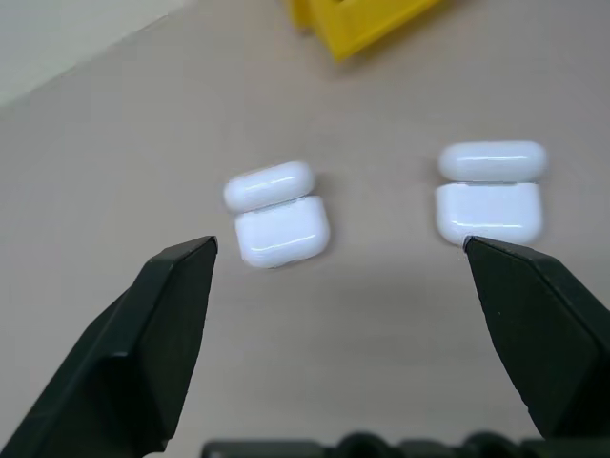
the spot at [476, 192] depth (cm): 17.4
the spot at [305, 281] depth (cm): 19.2
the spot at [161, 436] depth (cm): 6.7
